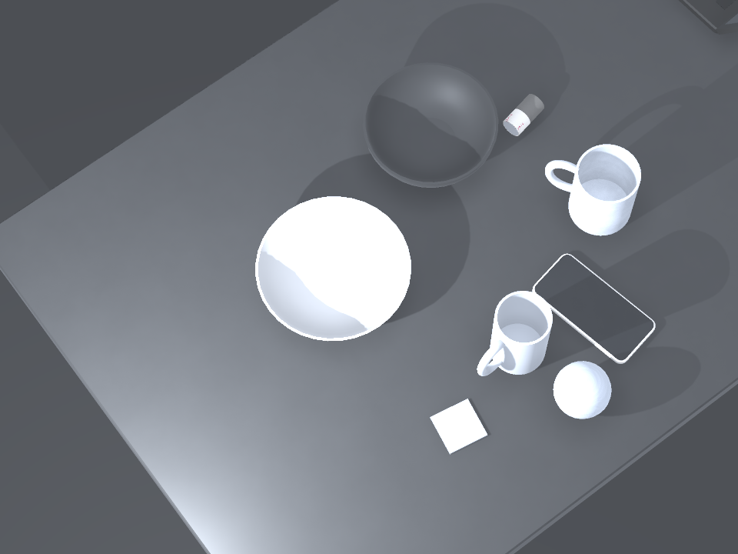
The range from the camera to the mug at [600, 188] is 2.2 meters.
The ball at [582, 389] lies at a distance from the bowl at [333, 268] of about 0.3 meters.
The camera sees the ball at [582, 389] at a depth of 2.1 meters.
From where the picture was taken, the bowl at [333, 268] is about 2.2 meters away.
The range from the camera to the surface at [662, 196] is 2.2 meters.
